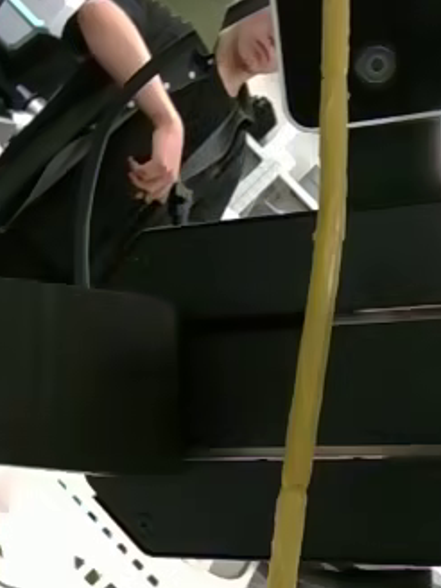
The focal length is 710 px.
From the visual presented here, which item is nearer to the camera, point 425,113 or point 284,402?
point 284,402

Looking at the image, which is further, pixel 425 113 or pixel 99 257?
pixel 99 257

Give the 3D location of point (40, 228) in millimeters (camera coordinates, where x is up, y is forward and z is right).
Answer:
(139, 1620, -397)

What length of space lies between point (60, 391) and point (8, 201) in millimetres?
1604

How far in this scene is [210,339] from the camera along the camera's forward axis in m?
0.13

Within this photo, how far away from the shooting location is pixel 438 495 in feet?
0.39

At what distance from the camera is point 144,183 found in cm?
161.2

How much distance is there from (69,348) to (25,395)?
0.035 ft

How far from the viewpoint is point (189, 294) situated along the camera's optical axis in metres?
0.13

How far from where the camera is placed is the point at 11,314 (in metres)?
0.10

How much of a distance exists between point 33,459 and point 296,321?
5.3 centimetres

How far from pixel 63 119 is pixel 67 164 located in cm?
9.8

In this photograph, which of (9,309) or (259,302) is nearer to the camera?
(9,309)

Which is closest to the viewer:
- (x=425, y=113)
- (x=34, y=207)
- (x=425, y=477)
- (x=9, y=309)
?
(x=9, y=309)

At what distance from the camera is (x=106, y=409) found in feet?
0.36

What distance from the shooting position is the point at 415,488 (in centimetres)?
12.0

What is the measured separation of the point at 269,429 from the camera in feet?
0.41

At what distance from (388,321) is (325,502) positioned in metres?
0.04

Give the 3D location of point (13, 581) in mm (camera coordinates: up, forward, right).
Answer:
(-296, 702, -214)

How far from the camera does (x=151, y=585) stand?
78.2 centimetres

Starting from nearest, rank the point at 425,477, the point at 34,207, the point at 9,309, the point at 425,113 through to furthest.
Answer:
1. the point at 9,309
2. the point at 425,477
3. the point at 425,113
4. the point at 34,207

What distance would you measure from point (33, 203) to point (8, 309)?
5.210ft

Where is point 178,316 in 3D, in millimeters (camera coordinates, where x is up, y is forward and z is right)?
(-4, 132, -8)
